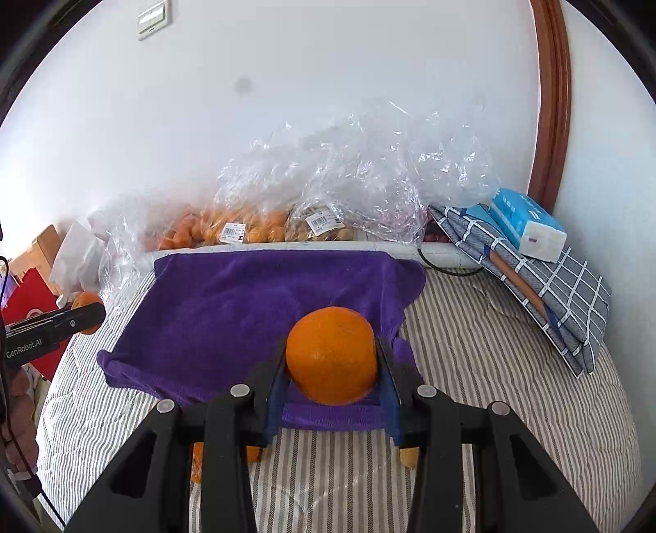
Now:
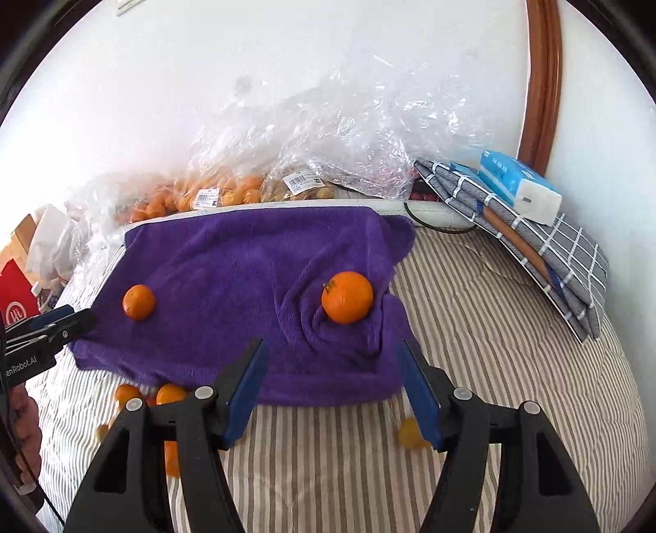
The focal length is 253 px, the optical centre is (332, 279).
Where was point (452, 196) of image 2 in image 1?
[462, 239]
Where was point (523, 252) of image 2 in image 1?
[524, 293]
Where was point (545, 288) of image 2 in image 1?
[544, 327]
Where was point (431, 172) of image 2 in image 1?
[444, 216]
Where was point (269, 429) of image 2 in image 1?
[292, 449]
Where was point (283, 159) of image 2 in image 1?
[306, 201]
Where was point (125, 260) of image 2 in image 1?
[156, 288]
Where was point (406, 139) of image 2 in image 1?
[420, 187]
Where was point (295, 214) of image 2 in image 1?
[318, 256]
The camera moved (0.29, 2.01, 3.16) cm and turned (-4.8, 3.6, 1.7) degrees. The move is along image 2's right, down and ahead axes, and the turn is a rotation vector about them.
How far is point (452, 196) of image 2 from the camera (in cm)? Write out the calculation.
Same point in image 1: (462, 239)
Lens distortion: too large to triangulate
Depth by eye ≈ 28.6 cm
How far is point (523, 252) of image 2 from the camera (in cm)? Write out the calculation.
Same point in image 1: (524, 293)
Lens distortion: too large to triangulate
Depth by eye ≈ 22.1 cm
